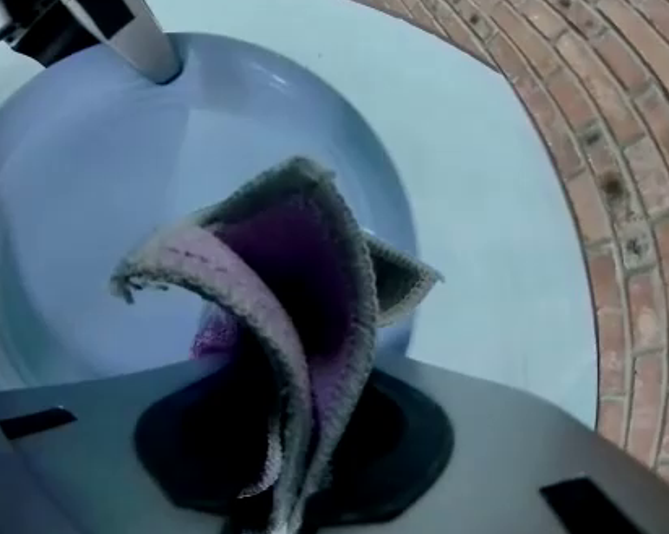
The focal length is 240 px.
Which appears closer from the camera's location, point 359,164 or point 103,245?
point 103,245

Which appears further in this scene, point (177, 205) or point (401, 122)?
point (401, 122)

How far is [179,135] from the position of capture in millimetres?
111

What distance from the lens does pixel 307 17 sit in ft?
0.599

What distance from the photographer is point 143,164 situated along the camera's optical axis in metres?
0.103

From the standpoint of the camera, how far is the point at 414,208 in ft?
0.588

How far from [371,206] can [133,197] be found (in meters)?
0.135

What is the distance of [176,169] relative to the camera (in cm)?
11.0

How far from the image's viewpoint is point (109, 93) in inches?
3.43

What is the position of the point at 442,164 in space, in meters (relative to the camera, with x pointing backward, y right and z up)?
(-0.204, 0.101, 0.090)

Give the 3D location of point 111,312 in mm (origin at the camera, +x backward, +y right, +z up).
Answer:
(-92, -106, -27)

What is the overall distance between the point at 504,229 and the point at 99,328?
32.1 centimetres

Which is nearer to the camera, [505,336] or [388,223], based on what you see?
[388,223]

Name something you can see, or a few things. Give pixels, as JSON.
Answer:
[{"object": "plate", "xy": [60, 198]}, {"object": "brick wall", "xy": [632, 132]}]

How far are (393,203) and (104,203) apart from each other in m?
0.161

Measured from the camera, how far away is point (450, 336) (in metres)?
0.171

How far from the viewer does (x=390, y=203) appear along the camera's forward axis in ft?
0.451

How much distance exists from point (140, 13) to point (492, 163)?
340mm
